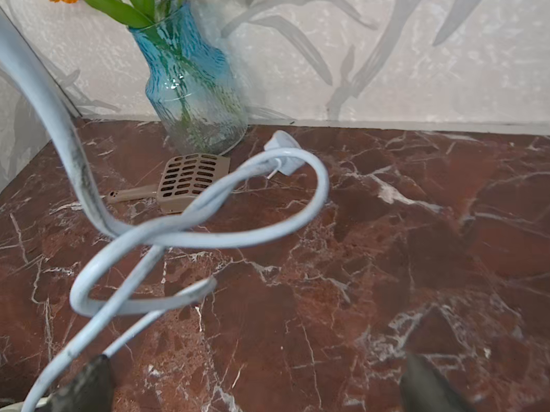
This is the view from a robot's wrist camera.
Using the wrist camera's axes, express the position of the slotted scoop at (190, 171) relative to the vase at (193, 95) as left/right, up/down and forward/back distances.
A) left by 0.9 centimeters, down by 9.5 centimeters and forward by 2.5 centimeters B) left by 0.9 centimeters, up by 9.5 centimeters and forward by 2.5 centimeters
A)
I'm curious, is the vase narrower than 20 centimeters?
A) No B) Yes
B)
